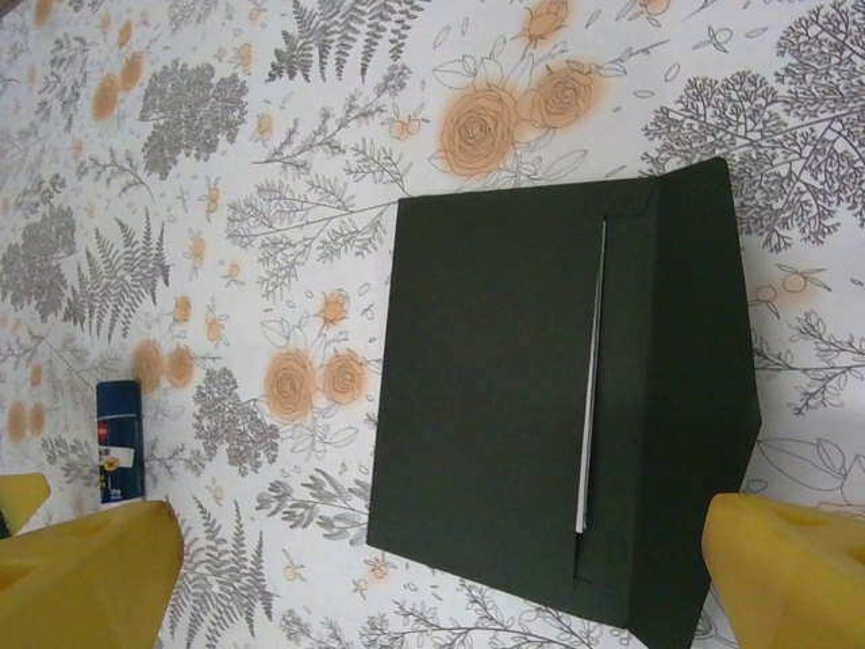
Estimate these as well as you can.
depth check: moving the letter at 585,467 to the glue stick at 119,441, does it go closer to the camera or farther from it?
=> farther
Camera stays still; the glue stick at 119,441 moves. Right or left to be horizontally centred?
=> right
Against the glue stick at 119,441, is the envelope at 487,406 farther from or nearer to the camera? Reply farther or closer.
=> closer
